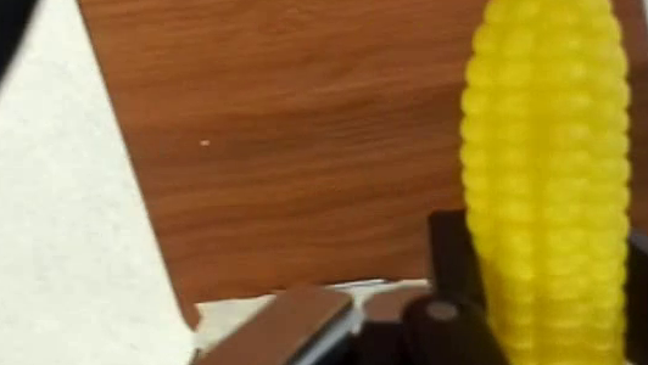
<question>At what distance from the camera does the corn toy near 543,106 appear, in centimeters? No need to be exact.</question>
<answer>15</answer>
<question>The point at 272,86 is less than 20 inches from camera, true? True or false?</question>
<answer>True.</answer>
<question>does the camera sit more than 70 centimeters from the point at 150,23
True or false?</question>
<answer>False.</answer>
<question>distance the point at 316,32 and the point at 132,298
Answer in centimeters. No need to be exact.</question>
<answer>120</answer>
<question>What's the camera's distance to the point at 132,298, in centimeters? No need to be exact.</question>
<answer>147</answer>
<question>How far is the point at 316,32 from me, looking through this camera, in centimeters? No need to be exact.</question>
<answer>34</answer>
